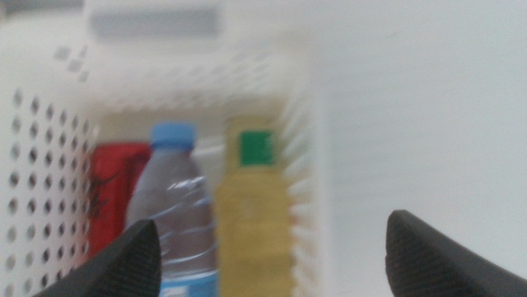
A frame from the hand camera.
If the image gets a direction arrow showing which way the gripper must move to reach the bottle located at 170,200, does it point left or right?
left
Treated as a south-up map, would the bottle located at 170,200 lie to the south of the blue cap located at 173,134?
no
